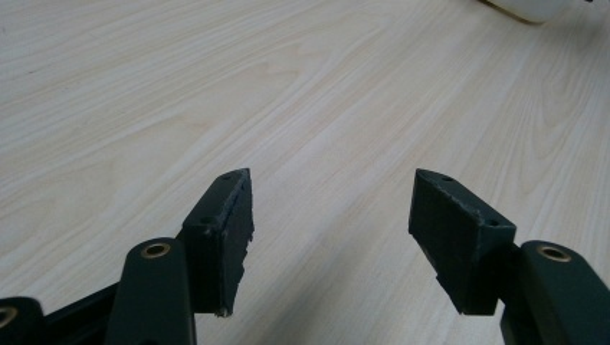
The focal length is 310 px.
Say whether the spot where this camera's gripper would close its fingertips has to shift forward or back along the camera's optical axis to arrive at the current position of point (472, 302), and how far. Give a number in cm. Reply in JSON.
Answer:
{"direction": "back", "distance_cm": 3.8}

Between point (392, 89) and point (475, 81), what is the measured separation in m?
0.08

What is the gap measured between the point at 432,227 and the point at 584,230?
5.93 inches

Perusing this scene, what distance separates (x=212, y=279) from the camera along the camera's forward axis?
70 mm

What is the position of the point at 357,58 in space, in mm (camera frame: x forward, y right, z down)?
(248, 43, -91)

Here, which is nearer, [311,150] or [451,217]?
[451,217]

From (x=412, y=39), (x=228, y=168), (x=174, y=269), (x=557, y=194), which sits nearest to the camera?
(x=174, y=269)

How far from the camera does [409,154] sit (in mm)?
193

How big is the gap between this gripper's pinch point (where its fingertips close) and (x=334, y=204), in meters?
0.05

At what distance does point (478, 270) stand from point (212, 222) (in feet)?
0.20

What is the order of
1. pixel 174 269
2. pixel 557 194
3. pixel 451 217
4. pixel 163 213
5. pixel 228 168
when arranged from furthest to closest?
pixel 557 194 > pixel 228 168 > pixel 163 213 > pixel 451 217 > pixel 174 269

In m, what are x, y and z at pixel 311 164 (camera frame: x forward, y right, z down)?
(0.177, 0.005, -0.004)

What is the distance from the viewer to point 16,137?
160 millimetres

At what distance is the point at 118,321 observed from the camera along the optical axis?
0.162 feet

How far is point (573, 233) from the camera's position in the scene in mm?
174

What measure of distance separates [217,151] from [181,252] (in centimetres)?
11.3

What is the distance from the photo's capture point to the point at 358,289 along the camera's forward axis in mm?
138

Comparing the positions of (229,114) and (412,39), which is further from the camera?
(412,39)

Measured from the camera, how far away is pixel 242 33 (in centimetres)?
24.5

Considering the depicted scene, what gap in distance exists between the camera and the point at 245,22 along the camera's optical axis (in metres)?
0.26

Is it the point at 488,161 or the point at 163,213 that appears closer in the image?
the point at 163,213

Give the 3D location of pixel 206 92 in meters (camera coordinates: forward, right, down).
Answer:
(0.200, -0.062, -0.051)

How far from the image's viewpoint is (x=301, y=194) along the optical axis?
164mm

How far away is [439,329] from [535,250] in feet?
0.28

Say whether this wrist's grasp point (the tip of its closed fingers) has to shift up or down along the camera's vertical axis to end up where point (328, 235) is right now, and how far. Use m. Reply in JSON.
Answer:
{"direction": "down", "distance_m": 0.024}

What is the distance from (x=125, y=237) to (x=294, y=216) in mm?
77

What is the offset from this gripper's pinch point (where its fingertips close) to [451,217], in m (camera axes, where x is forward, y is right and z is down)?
(-0.031, 0.028, 0.005)
